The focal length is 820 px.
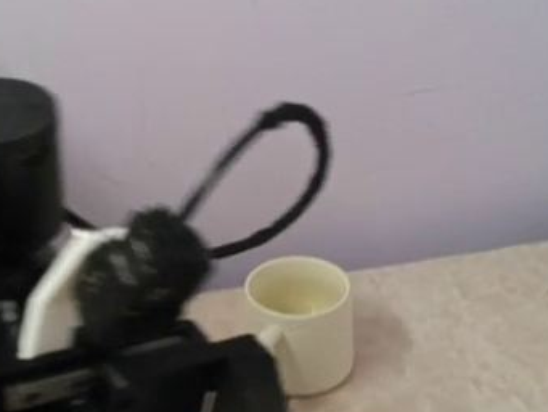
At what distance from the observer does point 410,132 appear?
866 mm

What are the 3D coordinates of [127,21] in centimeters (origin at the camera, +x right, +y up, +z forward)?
(-13.4, 16.9, 73.6)

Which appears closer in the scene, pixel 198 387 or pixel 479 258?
pixel 198 387

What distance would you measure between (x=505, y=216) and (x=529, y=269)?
0.101m

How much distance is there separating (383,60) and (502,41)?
0.134 m

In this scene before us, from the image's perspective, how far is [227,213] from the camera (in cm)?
85.4

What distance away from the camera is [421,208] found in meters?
0.916

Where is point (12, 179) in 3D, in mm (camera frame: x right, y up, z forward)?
(-103, 11, 314)

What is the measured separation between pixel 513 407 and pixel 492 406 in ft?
0.060

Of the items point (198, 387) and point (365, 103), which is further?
point (365, 103)

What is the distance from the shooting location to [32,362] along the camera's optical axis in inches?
11.62

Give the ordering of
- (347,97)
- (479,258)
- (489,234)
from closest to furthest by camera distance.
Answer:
(347,97) → (479,258) → (489,234)

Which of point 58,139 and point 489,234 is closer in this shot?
point 58,139

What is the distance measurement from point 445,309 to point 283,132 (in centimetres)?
24.0

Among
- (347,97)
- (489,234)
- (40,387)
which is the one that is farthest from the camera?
(489,234)

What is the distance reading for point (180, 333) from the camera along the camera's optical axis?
1.073 feet

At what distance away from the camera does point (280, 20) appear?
771mm

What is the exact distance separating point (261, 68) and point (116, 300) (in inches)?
22.05

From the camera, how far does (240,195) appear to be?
847 millimetres

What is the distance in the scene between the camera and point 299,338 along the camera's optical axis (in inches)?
26.31

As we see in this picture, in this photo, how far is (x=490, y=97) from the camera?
86.9 centimetres

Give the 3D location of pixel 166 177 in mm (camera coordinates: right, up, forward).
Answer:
(-108, 28, 820)

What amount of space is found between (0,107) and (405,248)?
66.9cm
